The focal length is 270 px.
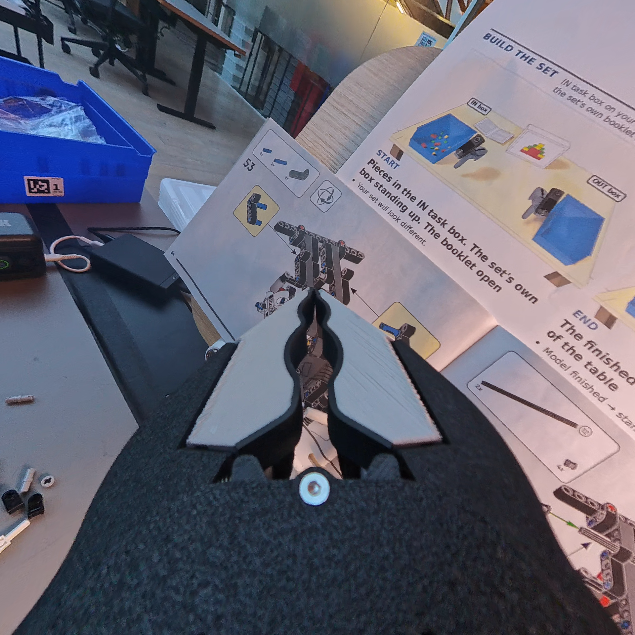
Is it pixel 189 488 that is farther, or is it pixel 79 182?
pixel 79 182

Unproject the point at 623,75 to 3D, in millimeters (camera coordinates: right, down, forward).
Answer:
(143, -113, 124)

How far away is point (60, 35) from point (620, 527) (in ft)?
14.351

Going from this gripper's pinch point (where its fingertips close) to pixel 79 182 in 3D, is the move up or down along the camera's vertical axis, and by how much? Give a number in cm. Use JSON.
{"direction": "up", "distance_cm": 18.5}

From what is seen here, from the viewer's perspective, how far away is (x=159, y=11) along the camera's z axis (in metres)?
2.276

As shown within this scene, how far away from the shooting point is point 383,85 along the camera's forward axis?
16.2cm

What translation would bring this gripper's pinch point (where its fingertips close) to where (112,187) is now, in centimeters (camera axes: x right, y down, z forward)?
(-33.0, -19.6, 27.8)

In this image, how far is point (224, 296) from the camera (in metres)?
0.184

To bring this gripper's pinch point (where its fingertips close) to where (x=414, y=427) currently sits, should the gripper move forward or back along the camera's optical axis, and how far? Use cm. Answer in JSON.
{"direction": "back", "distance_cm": 8.5}

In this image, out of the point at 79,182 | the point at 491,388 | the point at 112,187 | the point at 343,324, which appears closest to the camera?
the point at 343,324

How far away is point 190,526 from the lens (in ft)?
0.153

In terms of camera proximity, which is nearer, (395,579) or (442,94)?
(395,579)

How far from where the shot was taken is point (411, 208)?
15.0 cm

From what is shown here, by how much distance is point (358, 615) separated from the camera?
38 mm

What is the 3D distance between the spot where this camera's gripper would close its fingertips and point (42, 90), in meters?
0.639

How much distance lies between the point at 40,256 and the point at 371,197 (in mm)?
367

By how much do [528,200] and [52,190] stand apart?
0.551m

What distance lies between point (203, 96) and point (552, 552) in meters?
4.859

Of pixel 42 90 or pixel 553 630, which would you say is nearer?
pixel 553 630

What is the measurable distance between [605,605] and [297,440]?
0.516 ft

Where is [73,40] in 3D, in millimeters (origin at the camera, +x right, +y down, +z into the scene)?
(-2102, -2384, 2295)

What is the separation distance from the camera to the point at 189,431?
0.217 feet

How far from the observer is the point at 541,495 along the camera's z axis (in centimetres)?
12.0

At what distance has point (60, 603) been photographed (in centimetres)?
4.1

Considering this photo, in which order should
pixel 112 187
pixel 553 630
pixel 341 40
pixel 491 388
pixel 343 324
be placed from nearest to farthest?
pixel 553 630, pixel 343 324, pixel 491 388, pixel 112 187, pixel 341 40

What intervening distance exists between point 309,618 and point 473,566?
2.7 cm

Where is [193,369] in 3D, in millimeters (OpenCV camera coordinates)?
(-156, 65, 334)
